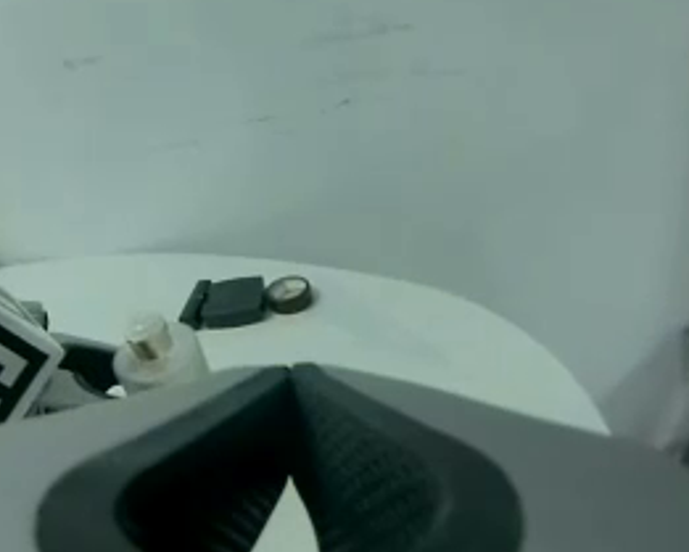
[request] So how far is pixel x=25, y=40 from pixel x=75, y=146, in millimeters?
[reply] 192 mm
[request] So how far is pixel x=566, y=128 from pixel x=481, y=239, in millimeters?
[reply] 205 mm
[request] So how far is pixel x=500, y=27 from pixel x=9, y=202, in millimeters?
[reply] 857 mm
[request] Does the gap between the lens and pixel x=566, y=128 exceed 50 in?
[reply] no
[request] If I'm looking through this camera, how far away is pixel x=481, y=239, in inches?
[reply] 24.1 in
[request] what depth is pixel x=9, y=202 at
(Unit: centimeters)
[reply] 56.6 cm
